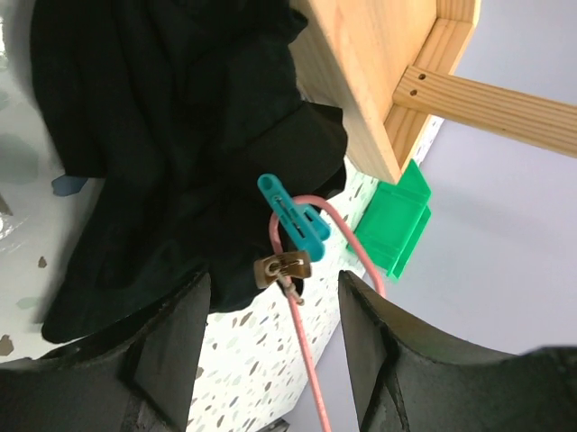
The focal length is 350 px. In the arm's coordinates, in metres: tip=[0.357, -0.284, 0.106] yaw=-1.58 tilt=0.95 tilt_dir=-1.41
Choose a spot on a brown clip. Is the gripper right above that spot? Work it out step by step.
Brown clip: at (285, 267)
Spot straight below the gripper: (161, 210)
Offset right in the image ≈ 0.013 m
Offset up in the image ≈ -0.010 m
Image right, in the arm's axes = (cos(yaw), sin(yaw)) = (cos(-1.58), sin(-1.58)) = (-0.009, -1.000)
Image up, in the arm's axes = (-sin(yaw), cos(yaw)) = (1.000, -0.009)
Move = offset right × image right + offset up × image up = 0.013 × (-0.009, -1.000) + (-0.010) × (1.000, -0.009) = (-0.010, -0.013) m
Goal = tip + move = (0.357, -0.284) + (-0.010, -0.013) = (0.347, -0.297) m
Distance to move = √((-0.010)² + (-0.013)²) = 0.016 m
Lined up (within 0.02 m)? 0.016 < 0.02, so yes
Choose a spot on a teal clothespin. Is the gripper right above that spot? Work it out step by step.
Teal clothespin: at (295, 216)
Spot straight below the gripper: (161, 210)
Offset right in the image ≈ 0.029 m
Offset up in the image ≈ 0.008 m
Image right, in the arm's axes = (cos(yaw), sin(yaw)) = (cos(-1.58), sin(-1.58)) = (-0.009, -1.000)
Image up, in the arm's axes = (-sin(yaw), cos(yaw)) = (1.000, -0.009)
Move = offset right × image right + offset up × image up = 0.029 × (-0.009, -1.000) + 0.008 × (1.000, -0.009) = (0.008, -0.029) m
Goal = tip + move = (0.357, -0.284) + (0.008, -0.029) = (0.365, -0.313) m
Distance to move = √(0.008² + (-0.029)²) = 0.030 m
Lined up (within 0.02 m)? 0.030 ≥ 0.02, so no
